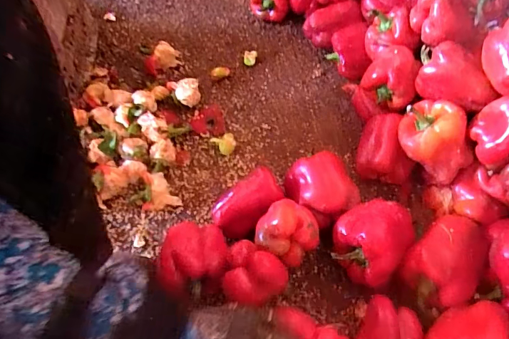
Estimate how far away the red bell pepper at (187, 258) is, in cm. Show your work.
Edge pixels: (188, 220), (188, 294)
Real span ≈ 10.0 cm
Apparent span = 294 - 220 = 74 px
Focal length ≈ 400 px
Distance from the camera = focal length · real span / apparent span = 400 · 10.0 / 74 = 54.1 cm
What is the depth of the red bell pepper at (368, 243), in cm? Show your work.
Edge pixels: (374, 198), (374, 289)
Real span ≈ 12.6 cm
Apparent span = 289 - 198 = 91 px
Distance from the camera = focal length · real span / apparent span = 400 · 12.6 / 91 = 55.4 cm
